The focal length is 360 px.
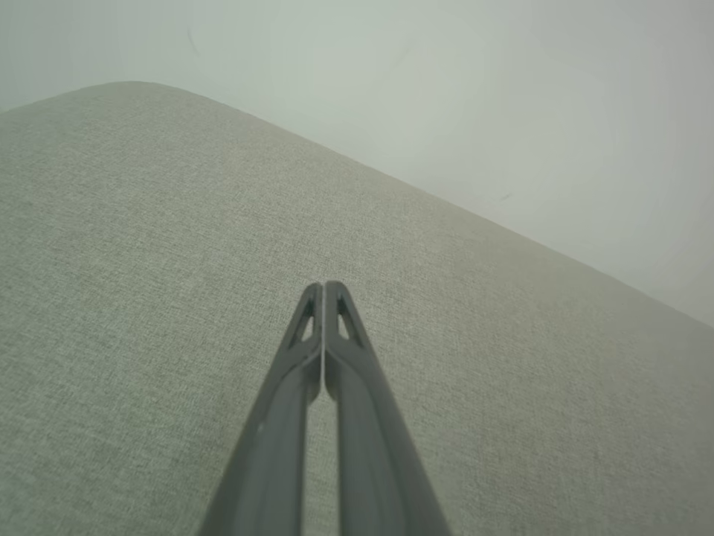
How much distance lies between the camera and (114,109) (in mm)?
323

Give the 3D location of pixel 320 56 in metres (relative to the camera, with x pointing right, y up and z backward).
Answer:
(-0.056, 0.320, -0.550)

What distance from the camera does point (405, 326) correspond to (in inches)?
9.45

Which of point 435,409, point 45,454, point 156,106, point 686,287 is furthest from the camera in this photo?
point 686,287

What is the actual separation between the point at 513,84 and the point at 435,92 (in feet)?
0.368

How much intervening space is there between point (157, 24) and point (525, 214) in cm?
68.3

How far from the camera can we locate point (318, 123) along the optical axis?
0.604 m

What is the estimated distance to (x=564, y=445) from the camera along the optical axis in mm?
227

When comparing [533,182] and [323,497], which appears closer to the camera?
[323,497]

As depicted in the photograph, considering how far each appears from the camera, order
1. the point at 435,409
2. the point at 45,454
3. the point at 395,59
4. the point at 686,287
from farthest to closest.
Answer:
the point at 686,287
the point at 395,59
the point at 435,409
the point at 45,454

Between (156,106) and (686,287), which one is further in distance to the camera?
(686,287)

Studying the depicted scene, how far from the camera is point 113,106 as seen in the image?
328 millimetres

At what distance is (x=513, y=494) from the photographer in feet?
0.623

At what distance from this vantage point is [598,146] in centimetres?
60.3

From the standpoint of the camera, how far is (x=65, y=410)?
0.434 ft

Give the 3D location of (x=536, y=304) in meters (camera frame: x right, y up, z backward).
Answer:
(0.158, -0.033, -0.333)

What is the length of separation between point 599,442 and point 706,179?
614 mm

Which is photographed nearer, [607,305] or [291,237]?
[291,237]

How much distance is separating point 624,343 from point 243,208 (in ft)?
1.199

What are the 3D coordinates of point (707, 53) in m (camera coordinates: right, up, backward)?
(0.485, 0.297, -0.524)

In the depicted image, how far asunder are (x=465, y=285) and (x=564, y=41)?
445mm

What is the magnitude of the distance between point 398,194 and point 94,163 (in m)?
0.287

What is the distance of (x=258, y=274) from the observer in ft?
0.723
